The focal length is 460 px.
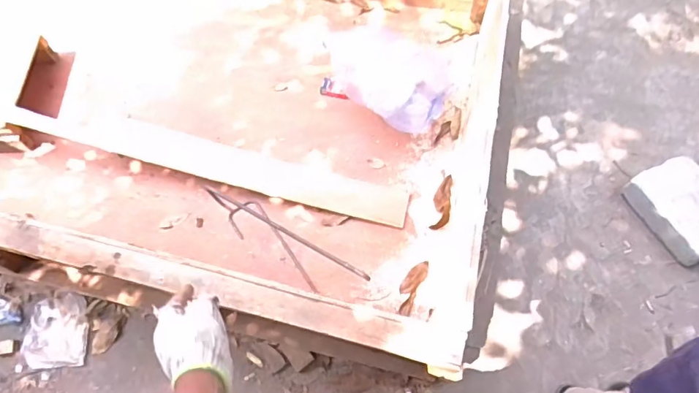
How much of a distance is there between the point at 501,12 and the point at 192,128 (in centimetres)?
99.2

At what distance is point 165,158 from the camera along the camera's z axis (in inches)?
57.00

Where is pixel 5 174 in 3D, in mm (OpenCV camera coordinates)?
(-1083, -70, 1438)

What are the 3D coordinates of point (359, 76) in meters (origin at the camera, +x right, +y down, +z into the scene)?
(0.032, -0.387, 1.470)

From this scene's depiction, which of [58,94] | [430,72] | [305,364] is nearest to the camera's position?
[305,364]

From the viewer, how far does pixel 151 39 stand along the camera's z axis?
164.3 cm

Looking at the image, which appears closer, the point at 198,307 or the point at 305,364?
the point at 198,307

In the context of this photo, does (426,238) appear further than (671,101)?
No

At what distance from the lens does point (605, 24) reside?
1703mm

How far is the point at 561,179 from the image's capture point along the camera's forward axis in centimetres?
146.9

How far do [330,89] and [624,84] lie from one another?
103.4 centimetres

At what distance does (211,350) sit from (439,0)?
4.936ft

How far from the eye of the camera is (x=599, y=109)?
158.9cm

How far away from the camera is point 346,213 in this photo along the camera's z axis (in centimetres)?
137.8

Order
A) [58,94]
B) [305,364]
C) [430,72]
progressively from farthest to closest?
[58,94] → [430,72] → [305,364]

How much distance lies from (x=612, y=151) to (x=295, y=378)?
48.08 inches

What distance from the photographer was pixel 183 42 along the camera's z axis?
1.633 meters

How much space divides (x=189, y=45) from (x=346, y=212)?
844mm

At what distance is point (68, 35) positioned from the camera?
165.6 cm

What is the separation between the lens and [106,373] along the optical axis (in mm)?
1283

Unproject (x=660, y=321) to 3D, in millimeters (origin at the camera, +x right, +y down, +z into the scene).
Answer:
(862, 345, 1266)

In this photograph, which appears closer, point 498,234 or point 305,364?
point 305,364

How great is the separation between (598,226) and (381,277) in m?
0.693
